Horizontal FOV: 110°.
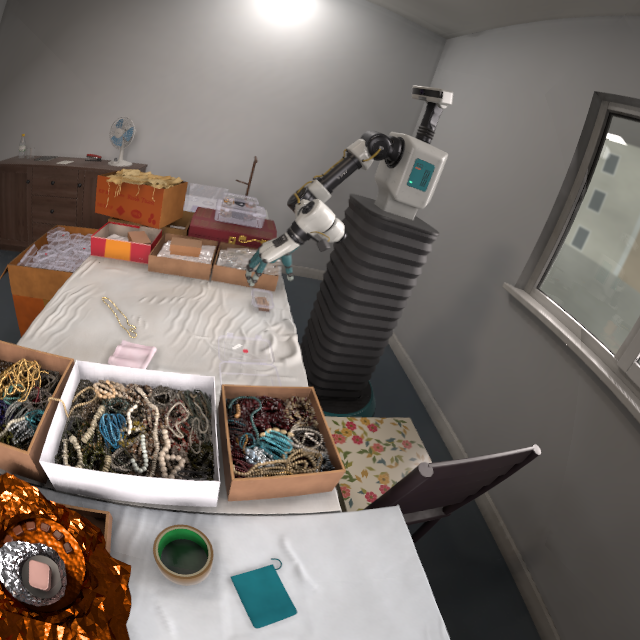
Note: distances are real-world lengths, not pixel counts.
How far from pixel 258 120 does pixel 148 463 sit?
2.677m

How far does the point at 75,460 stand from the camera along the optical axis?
393mm

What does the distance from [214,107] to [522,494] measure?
3.283 meters

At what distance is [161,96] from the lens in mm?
2049

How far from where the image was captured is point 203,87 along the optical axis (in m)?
2.097

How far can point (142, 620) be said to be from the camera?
0.269 m

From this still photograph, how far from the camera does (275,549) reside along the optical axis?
1.430ft

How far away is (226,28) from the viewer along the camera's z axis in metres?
1.842

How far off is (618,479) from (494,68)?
250.7 cm

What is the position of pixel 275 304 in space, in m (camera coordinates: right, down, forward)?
(-0.146, -0.051, 1.085)

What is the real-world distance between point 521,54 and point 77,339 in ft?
8.777

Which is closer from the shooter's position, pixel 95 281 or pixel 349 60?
pixel 95 281

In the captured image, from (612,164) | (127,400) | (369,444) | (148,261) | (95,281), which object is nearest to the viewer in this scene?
(127,400)

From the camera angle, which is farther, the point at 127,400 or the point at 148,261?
the point at 148,261

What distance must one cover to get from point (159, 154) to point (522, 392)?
3048 millimetres

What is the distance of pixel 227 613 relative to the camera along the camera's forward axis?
1.059ft

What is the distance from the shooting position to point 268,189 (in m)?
2.715

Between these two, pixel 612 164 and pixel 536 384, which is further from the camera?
pixel 612 164

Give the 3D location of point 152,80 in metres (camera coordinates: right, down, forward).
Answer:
(-1.345, -1.923, 1.949)

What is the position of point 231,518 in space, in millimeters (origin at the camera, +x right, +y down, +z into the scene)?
(-143, 321, 460)

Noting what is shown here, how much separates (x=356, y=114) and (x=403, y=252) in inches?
78.65

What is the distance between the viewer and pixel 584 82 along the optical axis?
39.51 inches

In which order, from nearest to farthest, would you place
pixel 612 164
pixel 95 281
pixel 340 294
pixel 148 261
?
1. pixel 95 281
2. pixel 148 261
3. pixel 340 294
4. pixel 612 164
